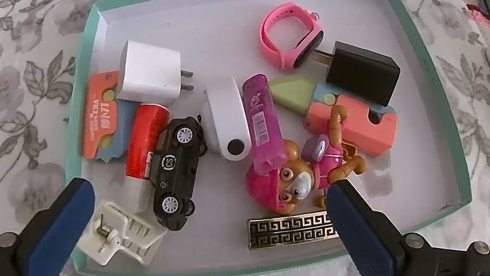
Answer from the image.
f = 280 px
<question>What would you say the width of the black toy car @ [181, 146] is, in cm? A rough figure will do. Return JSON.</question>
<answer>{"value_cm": 3}</answer>
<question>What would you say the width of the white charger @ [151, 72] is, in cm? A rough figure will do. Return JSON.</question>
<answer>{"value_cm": 4}</answer>
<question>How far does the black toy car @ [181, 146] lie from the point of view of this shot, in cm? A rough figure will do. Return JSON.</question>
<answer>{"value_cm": 17}</answer>
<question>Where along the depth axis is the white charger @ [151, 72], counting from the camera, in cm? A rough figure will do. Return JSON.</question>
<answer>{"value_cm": 19}</answer>
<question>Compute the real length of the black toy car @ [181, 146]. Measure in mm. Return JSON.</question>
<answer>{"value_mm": 70}</answer>
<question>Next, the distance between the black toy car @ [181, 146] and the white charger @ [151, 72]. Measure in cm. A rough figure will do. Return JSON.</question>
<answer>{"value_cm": 6}</answer>
